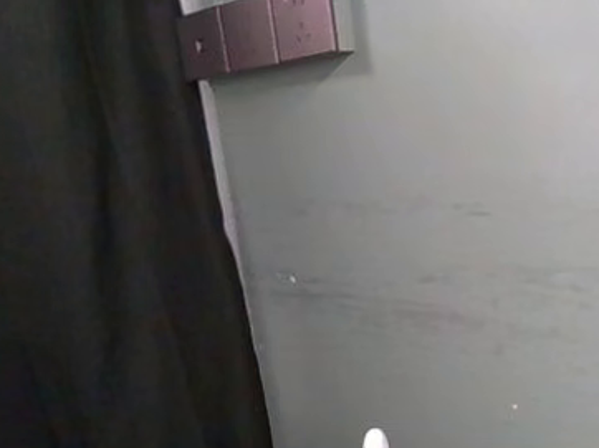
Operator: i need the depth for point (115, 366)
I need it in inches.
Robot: I'd estimate 37.5 inches.
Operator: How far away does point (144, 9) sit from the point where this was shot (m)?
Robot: Approximately 0.905 metres.
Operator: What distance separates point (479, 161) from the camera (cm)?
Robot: About 72.4 centimetres.
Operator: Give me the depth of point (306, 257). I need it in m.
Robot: Looks like 0.916 metres.
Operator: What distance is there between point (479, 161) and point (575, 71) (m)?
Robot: It's about 0.138 metres.
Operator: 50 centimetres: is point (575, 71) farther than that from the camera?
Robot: yes
